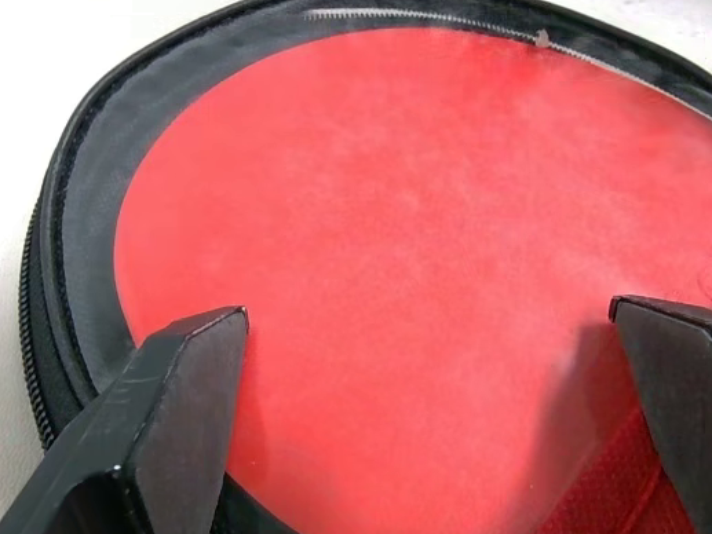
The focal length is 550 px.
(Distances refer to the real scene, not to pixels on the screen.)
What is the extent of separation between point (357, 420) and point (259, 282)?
0.118ft

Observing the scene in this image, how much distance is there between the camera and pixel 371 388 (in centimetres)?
10.3

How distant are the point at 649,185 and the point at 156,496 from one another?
13.1 centimetres

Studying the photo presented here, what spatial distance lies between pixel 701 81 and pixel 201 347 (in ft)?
0.52

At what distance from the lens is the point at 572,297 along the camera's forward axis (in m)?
0.12

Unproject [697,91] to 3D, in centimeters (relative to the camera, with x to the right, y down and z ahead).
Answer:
(10.0, -5.2, 15.3)

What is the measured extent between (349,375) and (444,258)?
0.04m

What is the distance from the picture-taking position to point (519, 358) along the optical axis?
0.353ft

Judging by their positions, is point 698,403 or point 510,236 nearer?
point 698,403

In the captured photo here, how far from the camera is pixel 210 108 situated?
0.14 m

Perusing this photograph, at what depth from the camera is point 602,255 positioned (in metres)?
0.12

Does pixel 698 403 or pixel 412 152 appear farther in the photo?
pixel 412 152

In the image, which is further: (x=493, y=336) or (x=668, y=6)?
(x=668, y=6)

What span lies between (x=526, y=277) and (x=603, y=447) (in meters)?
0.04

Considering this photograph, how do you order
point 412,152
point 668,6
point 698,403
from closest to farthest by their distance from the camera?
1. point 698,403
2. point 412,152
3. point 668,6

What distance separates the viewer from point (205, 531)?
75 mm

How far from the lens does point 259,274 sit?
0.12 metres

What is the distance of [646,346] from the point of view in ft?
0.31

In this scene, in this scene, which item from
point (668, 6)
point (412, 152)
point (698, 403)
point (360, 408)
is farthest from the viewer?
point (668, 6)

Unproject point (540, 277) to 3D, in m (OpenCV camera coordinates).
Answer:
(0.041, 0.002, 0.119)

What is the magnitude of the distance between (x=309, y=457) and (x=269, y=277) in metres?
0.04

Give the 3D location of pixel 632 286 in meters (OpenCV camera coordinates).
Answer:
(0.061, 0.004, 0.117)

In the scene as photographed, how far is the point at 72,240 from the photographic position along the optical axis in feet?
0.36
